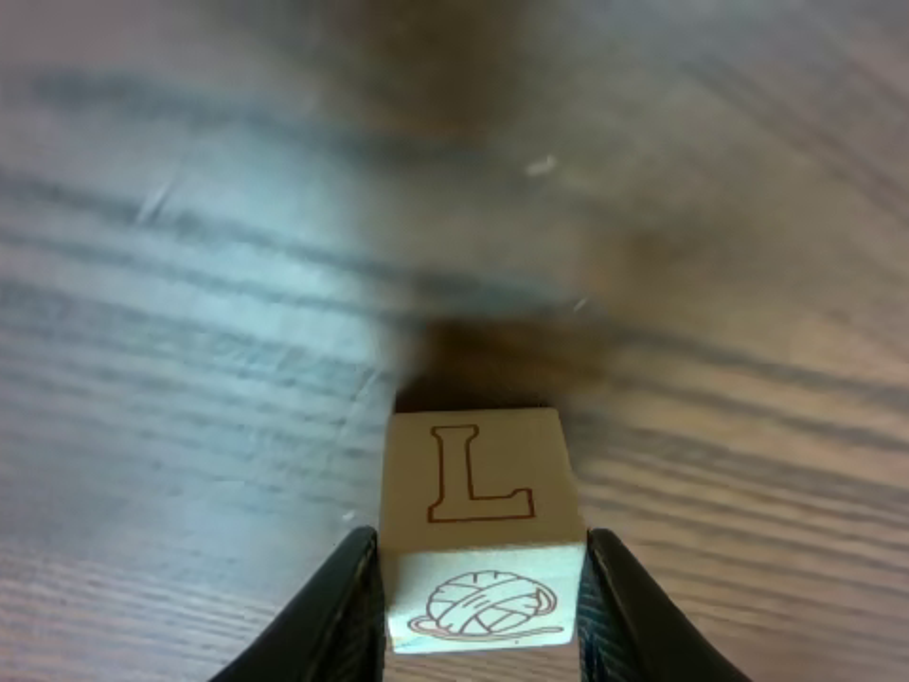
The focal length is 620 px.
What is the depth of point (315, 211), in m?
0.09
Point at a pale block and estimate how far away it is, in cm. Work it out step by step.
Location: (483, 533)
Opposite edges: (378, 535), (585, 526)
Size in the image = sqrt((585 - 378)**2 + (535 - 526)**2) = 207 px
Physical size ~ 3.1 cm
Distance = focal length * physical size / size in the image = 620 * 3.1 / 207 = 9.3 cm
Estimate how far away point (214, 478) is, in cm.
12.2
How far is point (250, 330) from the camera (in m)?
0.10
